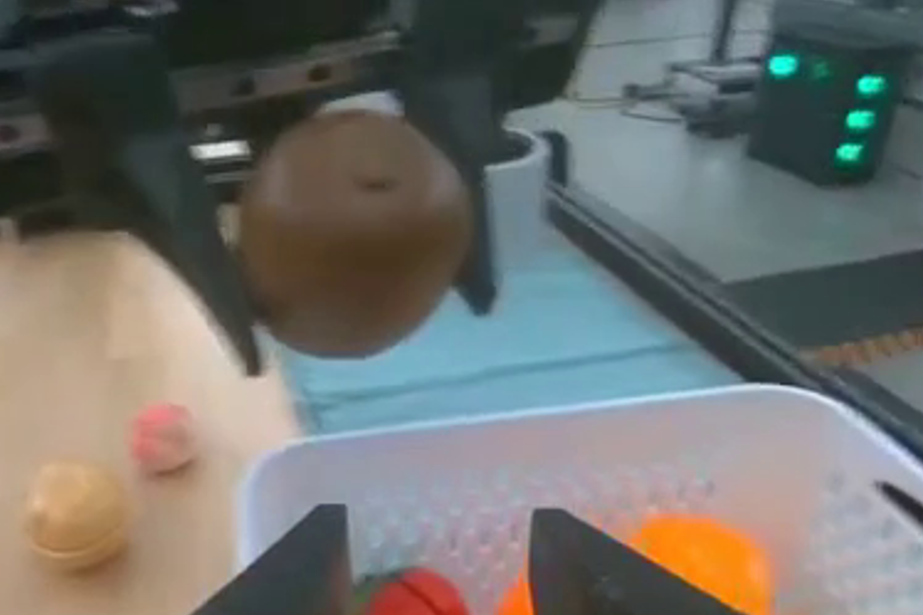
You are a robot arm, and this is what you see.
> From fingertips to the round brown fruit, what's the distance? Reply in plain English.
From the end effector fingertips to the round brown fruit it is 8.2 cm.
